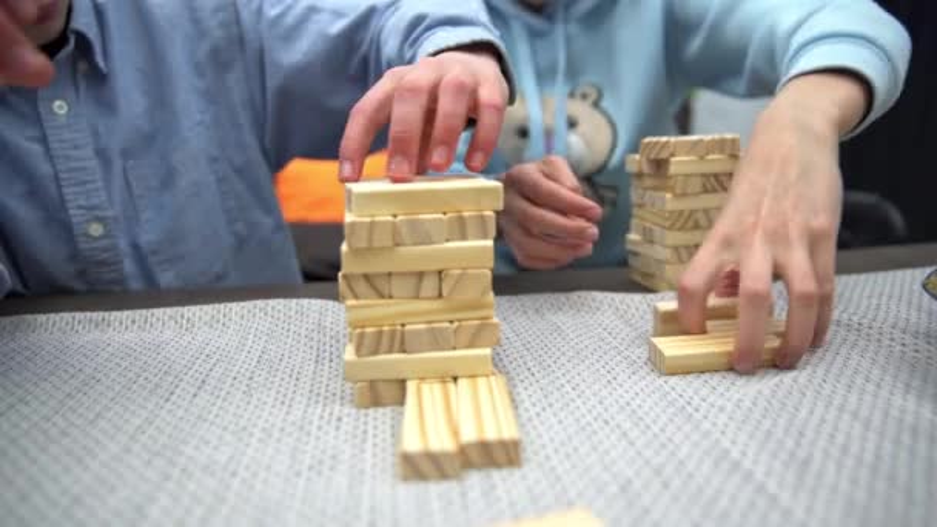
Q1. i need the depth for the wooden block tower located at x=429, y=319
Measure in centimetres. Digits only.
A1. 49.0

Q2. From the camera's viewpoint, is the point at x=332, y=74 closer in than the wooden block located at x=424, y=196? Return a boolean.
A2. False

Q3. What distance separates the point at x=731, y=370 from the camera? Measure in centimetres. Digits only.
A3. 52.5

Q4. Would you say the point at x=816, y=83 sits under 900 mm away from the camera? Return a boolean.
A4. True

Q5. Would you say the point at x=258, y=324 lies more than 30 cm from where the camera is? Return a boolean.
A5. True

